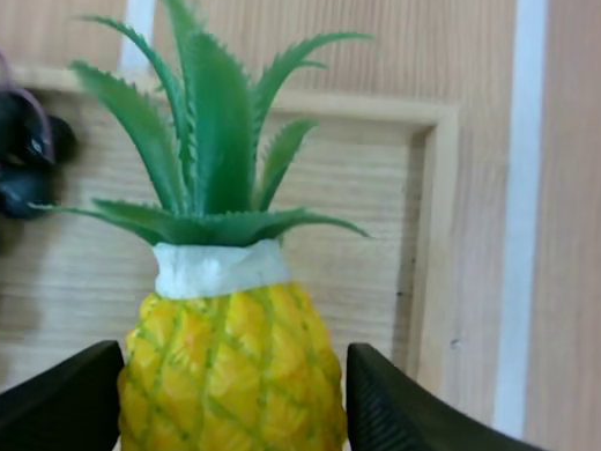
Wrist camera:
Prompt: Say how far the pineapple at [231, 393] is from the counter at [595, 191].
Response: approx. 0.213m

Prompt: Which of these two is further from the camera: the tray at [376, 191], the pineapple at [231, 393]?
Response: the tray

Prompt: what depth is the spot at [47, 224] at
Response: approx. 0.209m

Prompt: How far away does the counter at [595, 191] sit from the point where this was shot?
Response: approx. 0.222m

